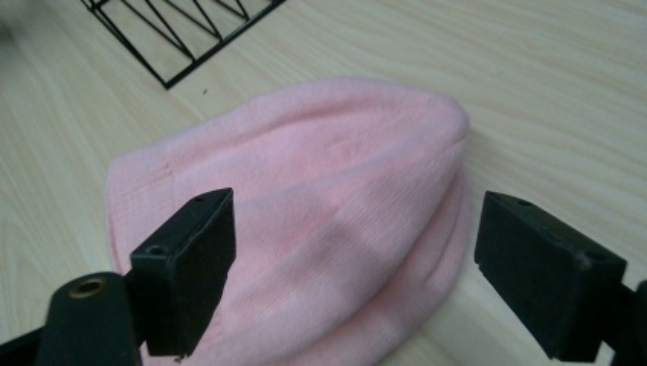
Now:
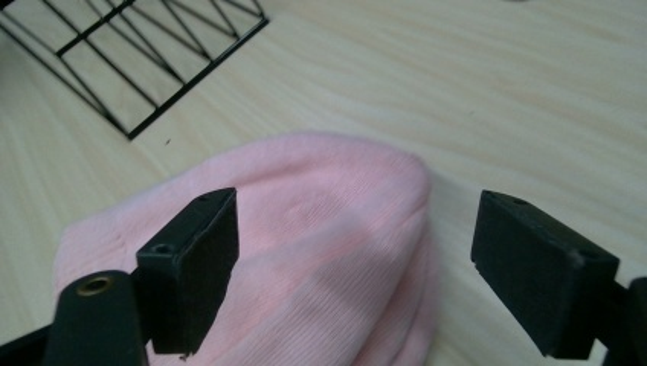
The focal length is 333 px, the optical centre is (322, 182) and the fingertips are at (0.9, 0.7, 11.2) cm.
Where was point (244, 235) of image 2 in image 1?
[289, 167]
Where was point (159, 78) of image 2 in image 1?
[195, 34]
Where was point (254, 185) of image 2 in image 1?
[300, 121]
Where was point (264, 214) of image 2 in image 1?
[309, 148]
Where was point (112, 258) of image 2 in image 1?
[161, 185]
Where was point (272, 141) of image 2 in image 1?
[318, 82]
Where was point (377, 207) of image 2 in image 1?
[417, 141]
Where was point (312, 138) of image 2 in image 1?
[355, 82]
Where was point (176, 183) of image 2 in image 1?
[222, 120]
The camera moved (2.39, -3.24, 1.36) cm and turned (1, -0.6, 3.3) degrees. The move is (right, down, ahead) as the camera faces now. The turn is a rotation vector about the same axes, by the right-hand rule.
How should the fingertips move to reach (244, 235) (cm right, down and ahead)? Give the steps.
In image 1: (289, 167)
Lens distortion: small
Without the rotation = (289, 167) rotated by (-1, 0.6, -3.3) degrees = (292, 175)
Disparity in y = 175 − 235 = -60 px
Pixels from centre = 175 − 182 = -7 px
Depth = (focal length × move down − pixels from centre × move ahead) ÷ disparity = (333 × (-3.24) − (-7) × 1.36) ÷ (-60) = (-1078.92 − (-9.52)) ÷ (-60) = -1069.4 ÷ (-60) = 17.8 cm
Right of the camera = (x − centre x) × depth ÷ focal length = (244 − 322) × 17.8 ÷ 333 = -4.2 cm
Down from the camera = (y − centre y) × depth ÷ focal length = (235 − 182) × 17.8 ÷ 333 = 2.8 cm
Offset = (right, down, depth) − fingertips = (-4.2, 2.8, 17.8) − (0.9, 0.7, 11.2) = (-5.1, 2.1, 6.6) cm
Between the fingers? no
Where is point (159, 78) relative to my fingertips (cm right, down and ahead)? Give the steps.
In image 1: (195, 34)
Lens distortion: small
Without the rotation = (195, 34) rotated by (-1, 0.6, -3.3) degrees = (192, 49)
Disparity in x = 192 − 159 = 33 px
Pixels from centre = 192 − 322 = -130 px
Depth = (focal length × move right − pixels from centre × move ahead) ÷ disparity = (333 × 2.39 − (-130) × 1.36) ÷ 33 = (795.87 − (-176.8)) ÷ 33 = 972.67 ÷ 33 = 29.5 cm
Right of the camera ≈ -14.6 cm
Down from the camera ≈ -9.3 cm
Offset = (right, down, depth) − fingertips = (-14.6, -9.3, 29.5) − (0.9, 0.7, 11.2) = (-15.5, -10.0, 18.3) cm
Between the fingers? no
